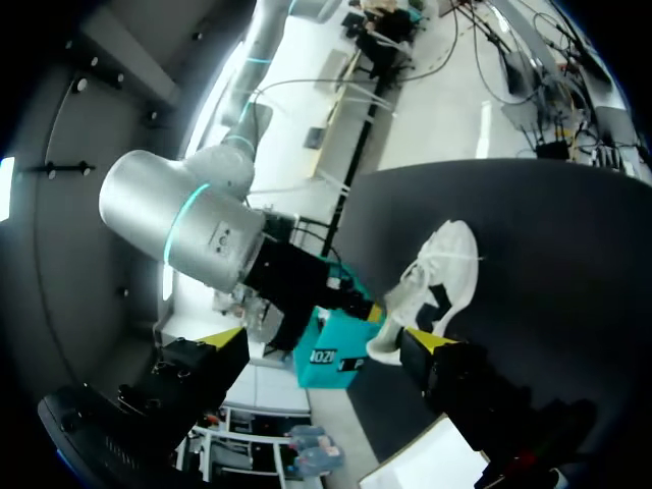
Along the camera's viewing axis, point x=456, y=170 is 39 centimeters out.
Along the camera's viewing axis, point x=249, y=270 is 20 centimeters out.
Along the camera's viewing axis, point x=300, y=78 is 262 centimeters out.
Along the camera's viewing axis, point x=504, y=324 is 22 centimeters out.
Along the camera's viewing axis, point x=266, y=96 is 258 centimeters out.
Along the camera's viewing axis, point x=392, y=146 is 230 centimeters out.
